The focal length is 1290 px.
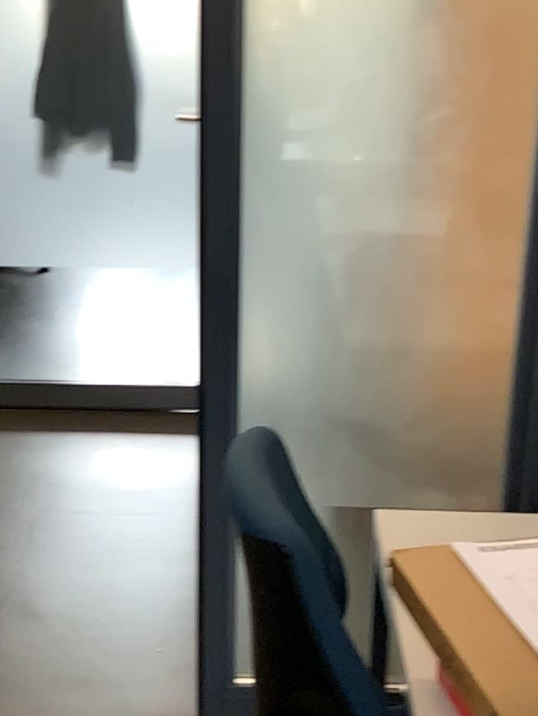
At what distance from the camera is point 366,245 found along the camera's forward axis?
2413 mm

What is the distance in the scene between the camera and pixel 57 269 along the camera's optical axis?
4338 mm

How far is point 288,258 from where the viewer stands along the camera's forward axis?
2431 millimetres

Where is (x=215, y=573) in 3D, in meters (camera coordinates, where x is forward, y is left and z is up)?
(2.58, 0.11, -0.43)

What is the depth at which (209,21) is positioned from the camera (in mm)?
2197

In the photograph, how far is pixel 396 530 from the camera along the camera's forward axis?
5.90 feet

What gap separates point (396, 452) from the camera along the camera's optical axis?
250 cm

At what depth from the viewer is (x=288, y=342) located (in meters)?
2.50

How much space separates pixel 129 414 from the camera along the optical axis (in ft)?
14.1

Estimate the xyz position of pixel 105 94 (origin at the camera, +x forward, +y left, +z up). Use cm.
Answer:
(417, 53, 86)

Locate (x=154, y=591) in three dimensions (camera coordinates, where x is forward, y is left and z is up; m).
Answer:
(3.26, 0.29, -0.60)

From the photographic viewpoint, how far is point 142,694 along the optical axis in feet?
9.24
